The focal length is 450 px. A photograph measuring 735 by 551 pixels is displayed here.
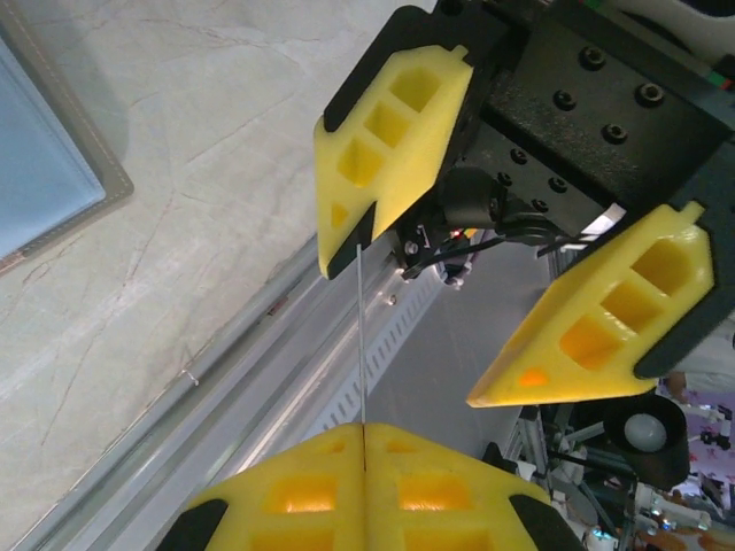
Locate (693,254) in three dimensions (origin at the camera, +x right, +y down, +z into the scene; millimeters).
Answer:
(73, -5, 97)

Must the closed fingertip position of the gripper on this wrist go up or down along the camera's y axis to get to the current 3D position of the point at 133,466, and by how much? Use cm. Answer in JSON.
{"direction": "down", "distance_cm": 6.9}

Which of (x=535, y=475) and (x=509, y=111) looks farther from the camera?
(x=535, y=475)

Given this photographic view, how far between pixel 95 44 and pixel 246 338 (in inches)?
7.12

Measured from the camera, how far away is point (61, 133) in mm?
193

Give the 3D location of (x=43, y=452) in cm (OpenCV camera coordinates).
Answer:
(-14.8, 8.2, 20.8)

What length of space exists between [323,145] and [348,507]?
8.6 cm

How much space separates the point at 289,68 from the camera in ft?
0.994

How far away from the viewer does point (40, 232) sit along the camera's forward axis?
0.193 metres

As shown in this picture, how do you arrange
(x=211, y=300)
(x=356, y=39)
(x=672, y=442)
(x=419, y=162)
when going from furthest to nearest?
(x=672, y=442)
(x=356, y=39)
(x=211, y=300)
(x=419, y=162)

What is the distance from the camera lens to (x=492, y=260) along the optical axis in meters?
0.615

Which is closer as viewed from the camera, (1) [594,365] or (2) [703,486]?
(1) [594,365]

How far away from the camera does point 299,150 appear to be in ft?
1.041

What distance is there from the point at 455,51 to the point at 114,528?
277mm

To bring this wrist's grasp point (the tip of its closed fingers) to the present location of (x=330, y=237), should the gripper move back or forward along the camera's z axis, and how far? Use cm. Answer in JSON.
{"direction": "forward", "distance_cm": 2.4}

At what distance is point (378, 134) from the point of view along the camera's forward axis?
0.122m

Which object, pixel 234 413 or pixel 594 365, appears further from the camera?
pixel 234 413

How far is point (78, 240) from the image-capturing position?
21.1 cm

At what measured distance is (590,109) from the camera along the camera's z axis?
0.120m

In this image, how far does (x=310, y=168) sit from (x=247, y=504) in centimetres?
28.8

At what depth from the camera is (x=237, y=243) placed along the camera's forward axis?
28.4 cm

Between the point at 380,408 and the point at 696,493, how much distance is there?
364.1cm

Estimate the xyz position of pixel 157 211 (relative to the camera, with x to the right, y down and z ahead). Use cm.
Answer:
(-10.9, -3.5, 24.0)

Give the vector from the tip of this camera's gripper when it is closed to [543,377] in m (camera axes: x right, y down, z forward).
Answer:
(0.041, -0.012, 0.010)

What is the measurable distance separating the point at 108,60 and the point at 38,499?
0.690ft

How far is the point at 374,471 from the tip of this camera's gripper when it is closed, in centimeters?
2.4

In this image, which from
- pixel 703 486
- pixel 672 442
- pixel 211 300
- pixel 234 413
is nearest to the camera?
pixel 211 300
